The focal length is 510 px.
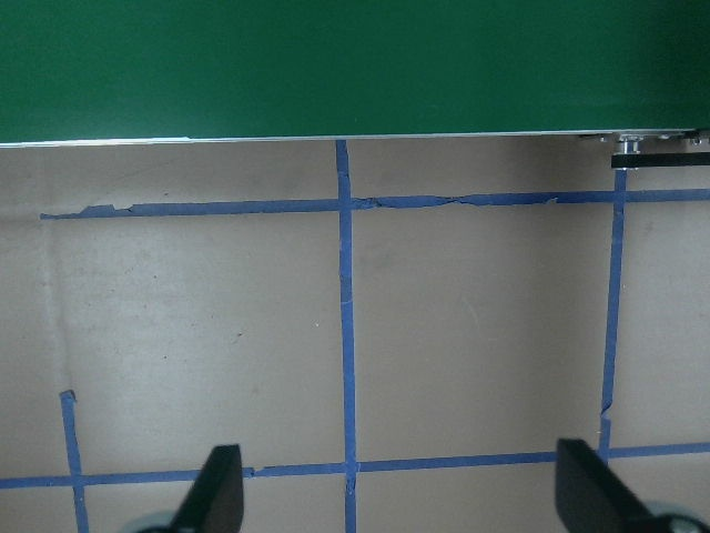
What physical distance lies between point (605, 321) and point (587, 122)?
195 mm

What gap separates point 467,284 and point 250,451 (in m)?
0.249

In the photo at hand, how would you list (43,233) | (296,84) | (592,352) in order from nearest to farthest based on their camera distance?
(296,84), (43,233), (592,352)

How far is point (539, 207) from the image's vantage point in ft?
1.469

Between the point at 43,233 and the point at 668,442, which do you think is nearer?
the point at 43,233

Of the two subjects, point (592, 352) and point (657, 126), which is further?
point (592, 352)

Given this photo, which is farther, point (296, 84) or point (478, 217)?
point (478, 217)

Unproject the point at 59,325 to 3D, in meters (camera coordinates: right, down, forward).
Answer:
(-0.259, 0.052, 0.441)

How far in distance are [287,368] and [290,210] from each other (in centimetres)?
14.0

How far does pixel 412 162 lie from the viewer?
1.429ft

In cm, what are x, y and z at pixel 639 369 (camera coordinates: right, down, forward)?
(26.1, 9.7, 47.8)

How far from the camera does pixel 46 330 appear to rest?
1.448 feet

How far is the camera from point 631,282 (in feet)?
1.521

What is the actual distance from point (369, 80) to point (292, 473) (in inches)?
13.77

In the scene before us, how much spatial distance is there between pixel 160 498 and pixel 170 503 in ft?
0.035

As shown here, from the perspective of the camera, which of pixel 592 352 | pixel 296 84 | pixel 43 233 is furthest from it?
pixel 592 352

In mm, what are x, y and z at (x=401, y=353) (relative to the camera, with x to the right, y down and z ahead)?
(37, 79, 462)

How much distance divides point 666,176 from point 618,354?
0.166 metres

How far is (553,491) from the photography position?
493mm

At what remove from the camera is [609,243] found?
0.457 metres

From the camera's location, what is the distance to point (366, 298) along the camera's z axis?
452mm

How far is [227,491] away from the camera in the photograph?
0.129 metres

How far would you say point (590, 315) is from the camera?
1.531 ft
